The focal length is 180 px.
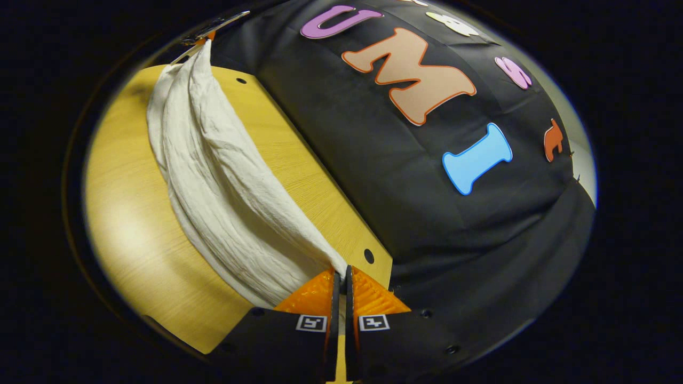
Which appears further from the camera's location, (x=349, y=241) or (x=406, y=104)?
(x=349, y=241)

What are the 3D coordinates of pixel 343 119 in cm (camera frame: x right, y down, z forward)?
(0.3, -23.8, 41.9)

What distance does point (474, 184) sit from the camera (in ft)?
1.336

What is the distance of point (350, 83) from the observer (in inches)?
14.02

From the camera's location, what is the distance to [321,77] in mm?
378

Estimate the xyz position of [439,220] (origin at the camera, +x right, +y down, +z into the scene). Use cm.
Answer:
(31.6, 8.8, 48.5)

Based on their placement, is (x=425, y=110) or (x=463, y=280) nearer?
(x=425, y=110)

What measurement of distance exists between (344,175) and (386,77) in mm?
354

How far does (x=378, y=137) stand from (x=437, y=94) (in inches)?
8.78

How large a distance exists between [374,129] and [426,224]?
37.0cm

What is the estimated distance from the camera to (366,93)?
36.1cm

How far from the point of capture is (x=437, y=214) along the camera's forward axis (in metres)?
0.478

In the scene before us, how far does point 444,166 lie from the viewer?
16.13 inches

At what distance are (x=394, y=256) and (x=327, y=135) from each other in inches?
21.95

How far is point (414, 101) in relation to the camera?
0.338m

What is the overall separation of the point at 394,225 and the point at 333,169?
28.9cm

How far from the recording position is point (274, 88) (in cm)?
47.3

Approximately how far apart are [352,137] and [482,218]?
1.770 feet

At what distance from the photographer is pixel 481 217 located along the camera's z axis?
1.452 feet

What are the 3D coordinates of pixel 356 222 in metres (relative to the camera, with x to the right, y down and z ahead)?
(0.046, 0.095, 0.544)

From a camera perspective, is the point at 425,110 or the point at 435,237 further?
the point at 435,237
